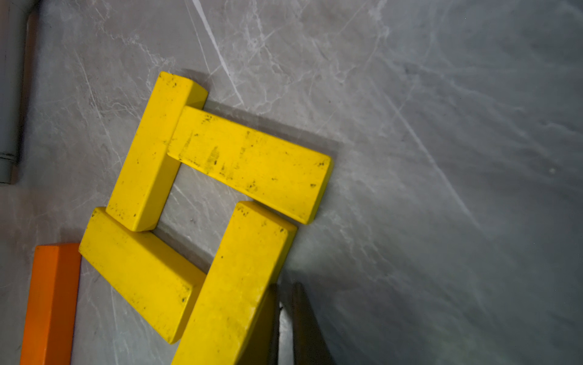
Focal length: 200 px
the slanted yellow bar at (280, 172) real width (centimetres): 2.9
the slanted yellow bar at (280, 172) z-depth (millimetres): 94
